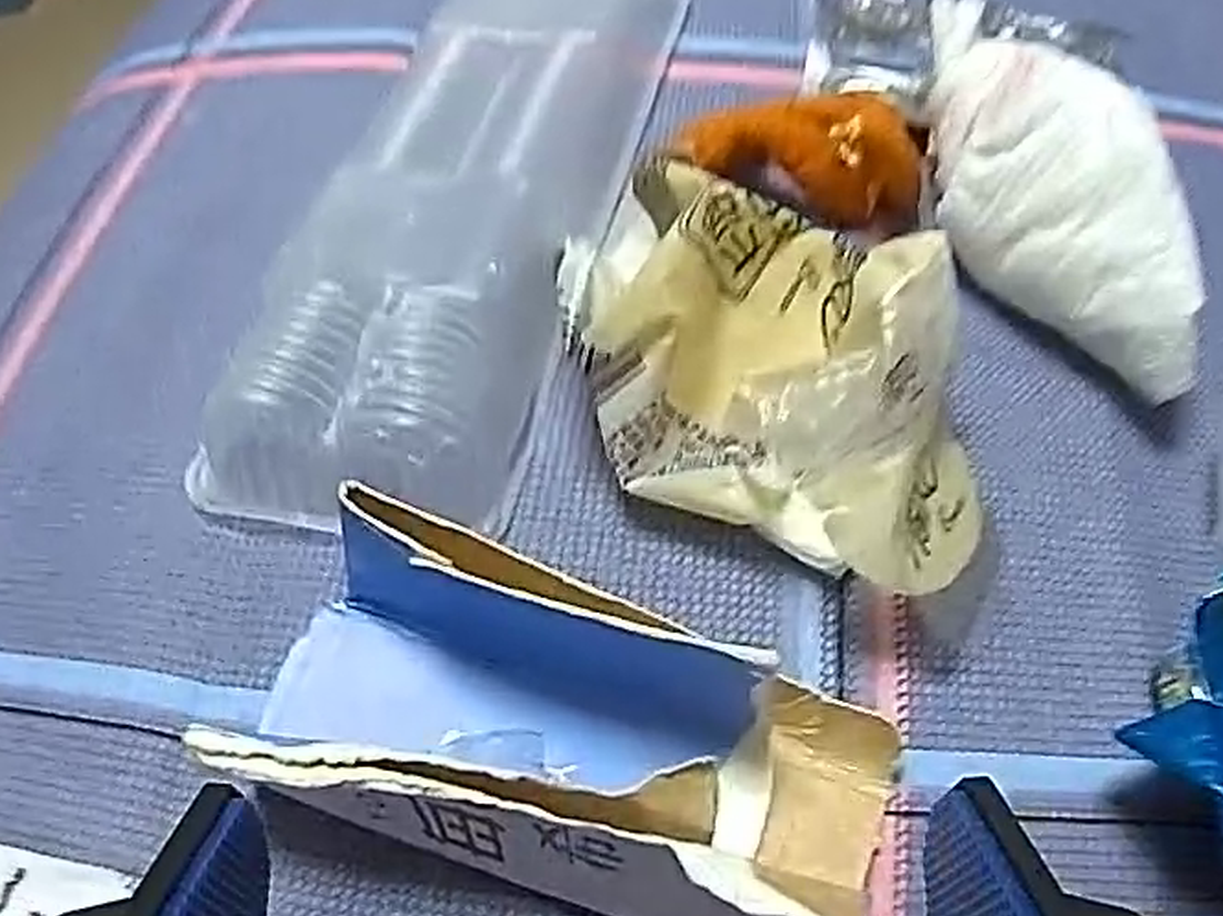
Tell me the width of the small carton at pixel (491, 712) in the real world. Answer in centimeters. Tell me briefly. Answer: The physical width of the small carton at pixel (491, 712) comes out to 3.7cm.
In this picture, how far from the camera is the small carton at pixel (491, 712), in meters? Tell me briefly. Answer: The distance from the camera to the small carton at pixel (491, 712) is 0.152m.
